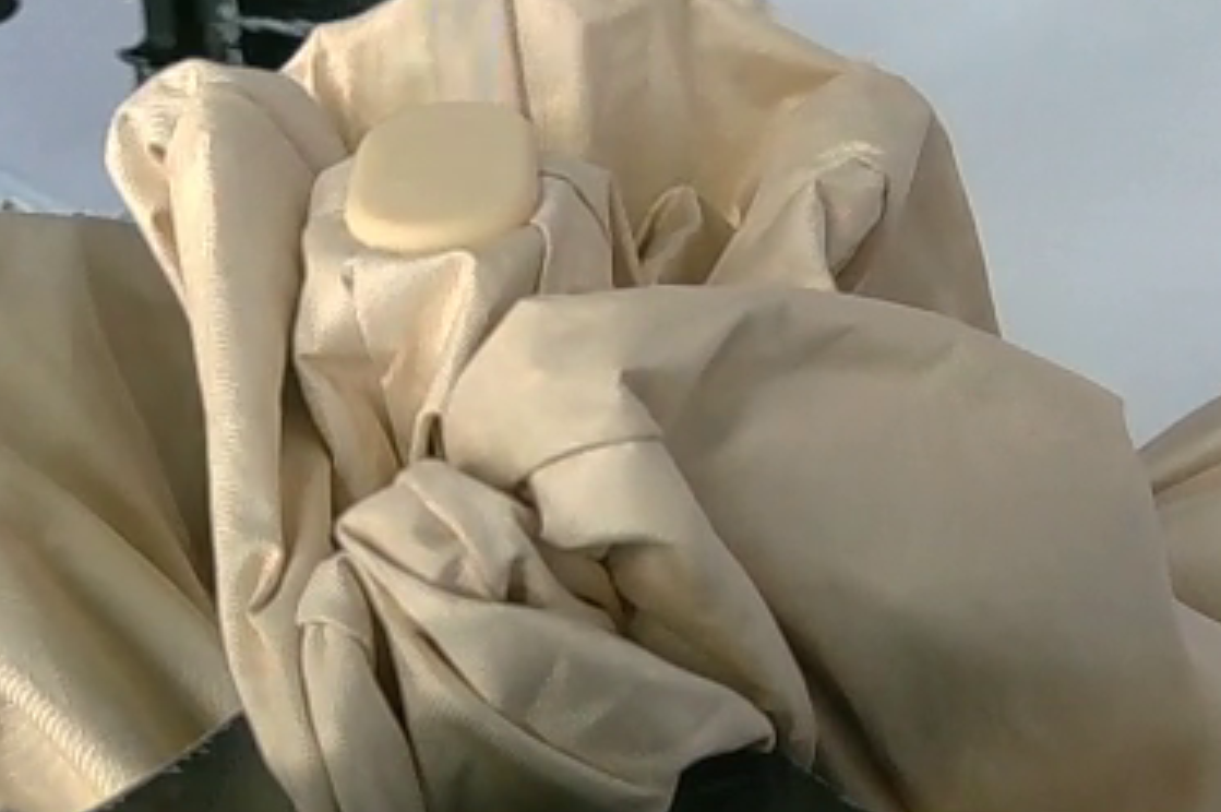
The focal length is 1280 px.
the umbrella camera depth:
0.099 meters
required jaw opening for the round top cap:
0.017 meters
